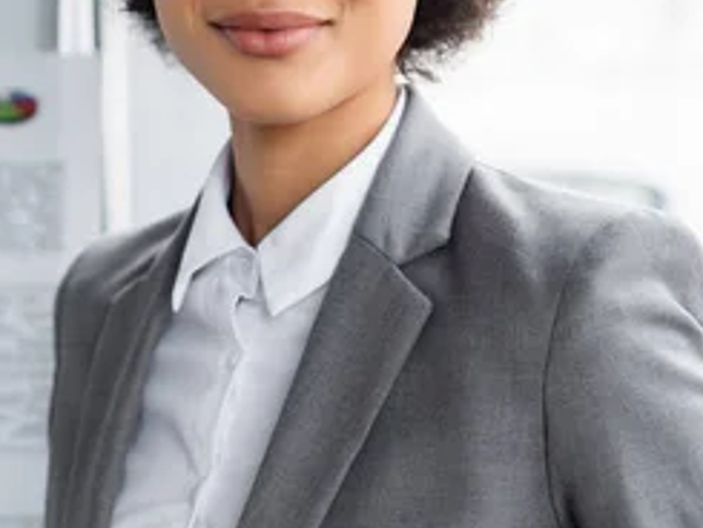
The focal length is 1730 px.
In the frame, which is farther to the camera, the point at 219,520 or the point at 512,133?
the point at 512,133

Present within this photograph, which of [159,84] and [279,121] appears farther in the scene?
[159,84]

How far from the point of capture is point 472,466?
89cm

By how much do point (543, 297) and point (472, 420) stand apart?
0.24 ft

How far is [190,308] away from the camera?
106cm

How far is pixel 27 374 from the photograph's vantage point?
4.14 feet

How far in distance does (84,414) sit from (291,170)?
0.21 metres

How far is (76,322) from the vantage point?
1.17 meters

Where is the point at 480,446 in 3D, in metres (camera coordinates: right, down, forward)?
(0.06, 0.09, 0.89)

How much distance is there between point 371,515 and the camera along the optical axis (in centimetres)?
90

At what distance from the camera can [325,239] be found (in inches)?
39.2

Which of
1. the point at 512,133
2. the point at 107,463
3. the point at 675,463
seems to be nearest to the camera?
the point at 675,463

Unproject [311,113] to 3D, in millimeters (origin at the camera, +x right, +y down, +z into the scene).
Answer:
(-22, -84, 965)

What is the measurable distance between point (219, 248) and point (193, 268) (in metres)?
0.02

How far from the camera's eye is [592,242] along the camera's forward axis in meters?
0.91

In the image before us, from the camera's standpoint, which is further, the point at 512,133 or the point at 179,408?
the point at 512,133

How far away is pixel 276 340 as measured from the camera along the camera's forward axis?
100cm

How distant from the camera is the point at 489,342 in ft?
3.00

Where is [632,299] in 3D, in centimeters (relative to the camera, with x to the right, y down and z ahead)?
(14, 2, 89)

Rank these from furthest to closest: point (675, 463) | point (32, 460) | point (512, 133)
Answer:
point (512, 133) → point (32, 460) → point (675, 463)

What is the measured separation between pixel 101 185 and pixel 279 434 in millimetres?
409

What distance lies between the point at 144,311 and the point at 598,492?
338 millimetres

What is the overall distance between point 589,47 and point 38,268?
0.76m
